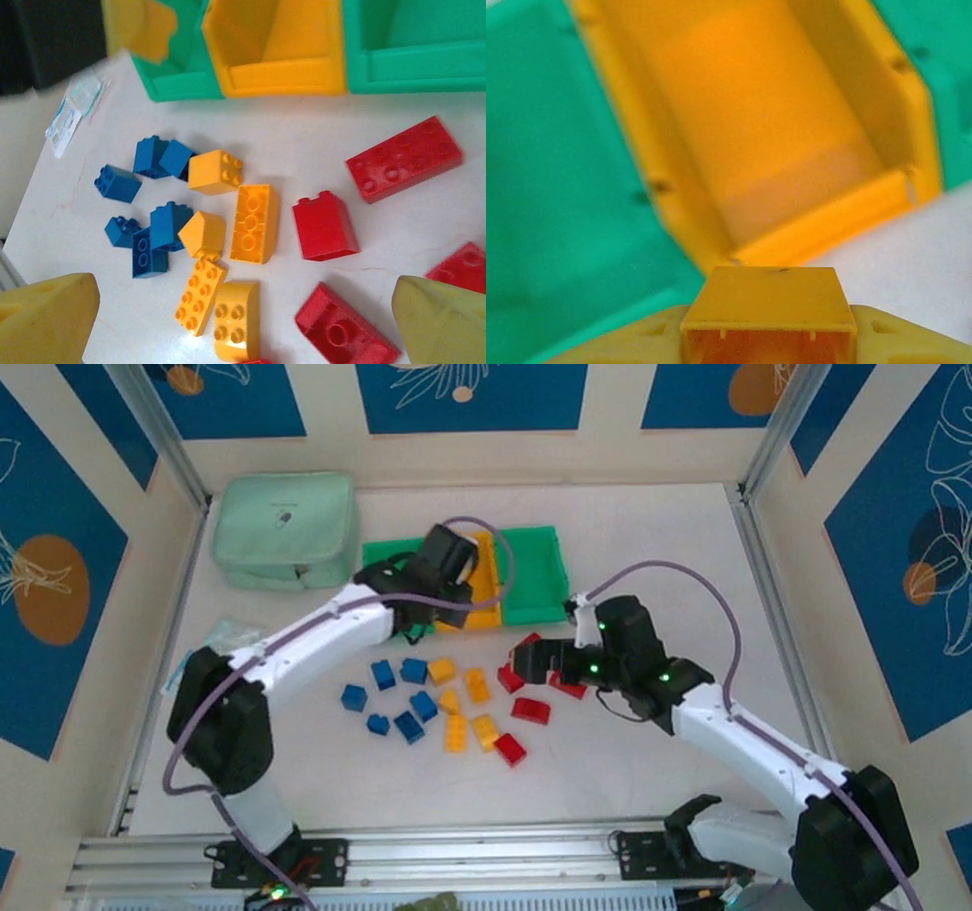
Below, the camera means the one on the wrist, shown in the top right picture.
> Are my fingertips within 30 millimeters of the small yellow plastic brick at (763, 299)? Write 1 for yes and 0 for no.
1
